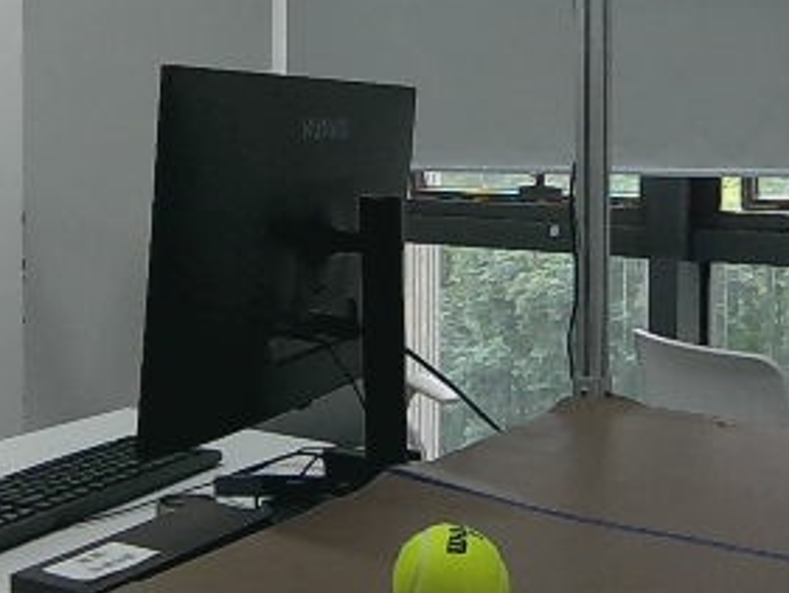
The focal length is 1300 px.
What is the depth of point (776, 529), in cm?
96.5
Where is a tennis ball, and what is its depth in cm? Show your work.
Position in the image: (450, 580)
Endpoints: (394, 584), (509, 584)
Size in the image = 509 - 394 = 115 px
True size ≈ 6.6 cm
Distance = focal length · true size / size in the image = 1300 · 6.6 / 115 = 74.6 cm
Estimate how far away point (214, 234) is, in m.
1.092
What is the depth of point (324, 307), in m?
1.284
